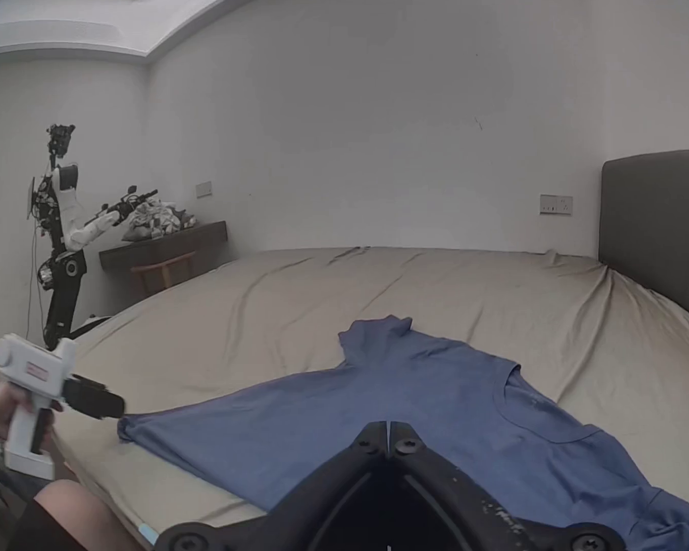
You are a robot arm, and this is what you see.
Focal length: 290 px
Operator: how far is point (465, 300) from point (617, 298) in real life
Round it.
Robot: 51 cm.
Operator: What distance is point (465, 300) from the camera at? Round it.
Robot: 74 cm.
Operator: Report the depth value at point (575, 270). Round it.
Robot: 90 cm.
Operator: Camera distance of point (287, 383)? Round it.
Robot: 48 cm.
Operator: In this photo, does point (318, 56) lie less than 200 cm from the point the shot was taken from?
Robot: Yes.
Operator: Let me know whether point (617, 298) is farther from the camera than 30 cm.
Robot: Yes.
